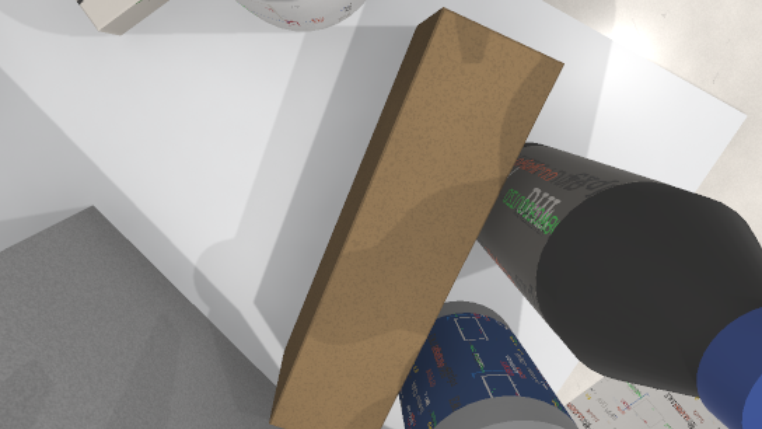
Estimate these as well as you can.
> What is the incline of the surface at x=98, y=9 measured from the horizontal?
approximately 0°
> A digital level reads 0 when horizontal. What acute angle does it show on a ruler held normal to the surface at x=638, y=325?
approximately 26°
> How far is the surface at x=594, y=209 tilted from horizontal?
approximately 90°
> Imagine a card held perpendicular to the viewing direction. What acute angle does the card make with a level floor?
approximately 15°
